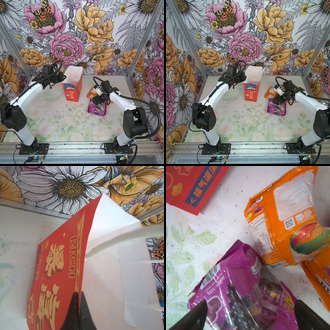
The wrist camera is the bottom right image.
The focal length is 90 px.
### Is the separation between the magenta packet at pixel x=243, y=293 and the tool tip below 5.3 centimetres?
yes

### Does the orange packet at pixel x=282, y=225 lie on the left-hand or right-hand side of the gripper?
With the gripper as reference, the orange packet at pixel x=282, y=225 sits to the right.

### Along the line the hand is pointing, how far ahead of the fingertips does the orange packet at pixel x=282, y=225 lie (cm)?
In the pointing direction, the distance still to close between the jaws and the orange packet at pixel x=282, y=225 is 6.0 centimetres.

